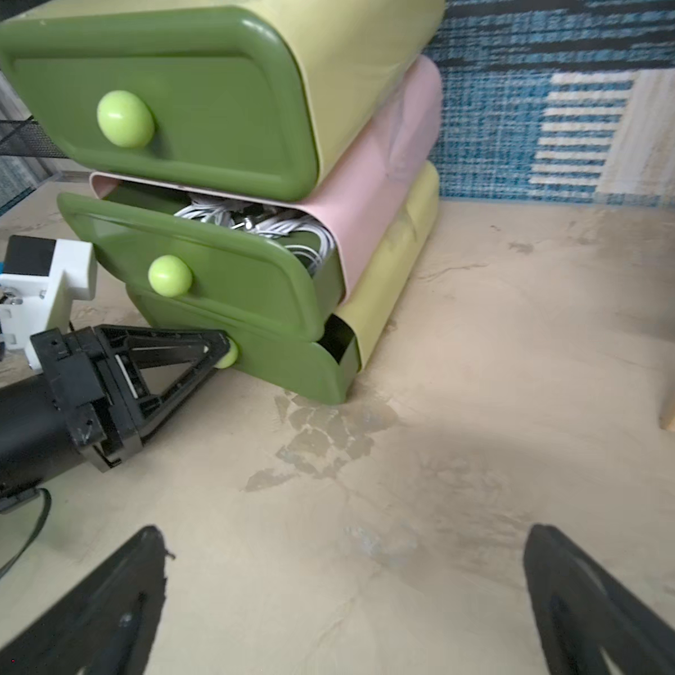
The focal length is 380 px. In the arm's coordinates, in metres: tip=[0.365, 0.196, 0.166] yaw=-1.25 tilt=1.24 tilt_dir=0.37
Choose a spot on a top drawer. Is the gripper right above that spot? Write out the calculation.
Top drawer: at (175, 98)
Going straight down, the gripper lands at: (385, 645)
Offset right in the picture ≈ -0.076 m
Offset up in the picture ≈ 0.168 m
Picture right, in the arm's axes = (cos(yaw), sin(yaw)) = (cos(-1.25), sin(-1.25)) = (0.315, -0.949)
Picture up, in the arm's axes = (-sin(yaw), cos(yaw)) = (0.949, 0.315)
Move = offset right * picture right + offset up * picture up = -0.076 * (0.315, -0.949) + 0.168 * (0.949, 0.315) = (0.135, 0.125) m
Target = tip + move = (0.365, 0.196) + (0.135, 0.125) = (0.500, 0.321) m
Length of the move = sqrt(0.135^2 + 0.125^2) = 0.184 m
Lined up (within 0.02 m)? 0.184 >= 0.02, so no
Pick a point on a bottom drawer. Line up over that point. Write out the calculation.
Bottom drawer: at (298, 368)
Going straight down, the gripper lands at: (385, 645)
Offset right in the picture ≈ -0.050 m
Offset up in the picture ≈ 0.141 m
Picture right, in the arm's axes = (cos(yaw), sin(yaw)) = (cos(-1.25), sin(-1.25)) = (0.315, -0.949)
Picture up, in the arm's axes = (-sin(yaw), cos(yaw)) = (0.949, 0.315)
Move = offset right * picture right + offset up * picture up = -0.050 * (0.315, -0.949) + 0.141 * (0.949, 0.315) = (0.118, 0.092) m
Target = tip + move = (0.365, 0.196) + (0.118, 0.092) = (0.483, 0.288) m
Length of the move = sqrt(0.118^2 + 0.092^2) = 0.150 m
Already lined up (within 0.02 m)? 0.150 >= 0.02, so no
